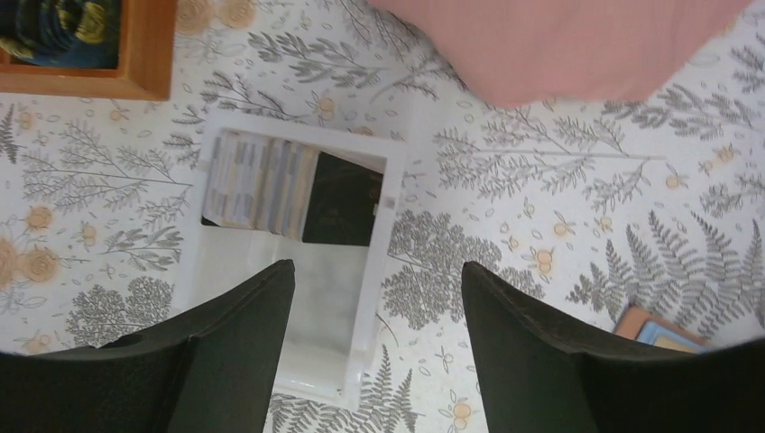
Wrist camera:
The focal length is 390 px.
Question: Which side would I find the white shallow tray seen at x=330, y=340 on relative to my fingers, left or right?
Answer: left

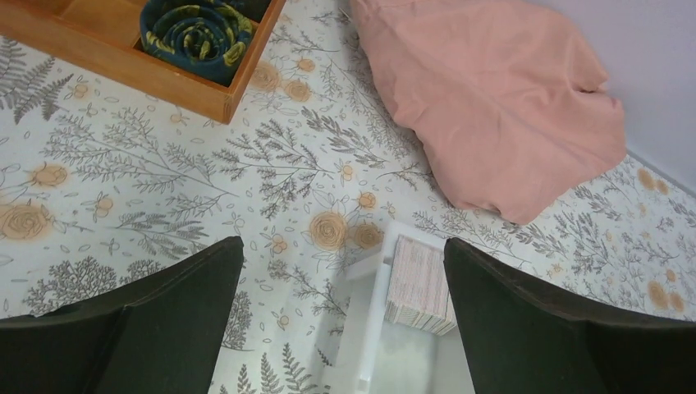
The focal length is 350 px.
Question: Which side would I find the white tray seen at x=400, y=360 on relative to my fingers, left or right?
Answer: right

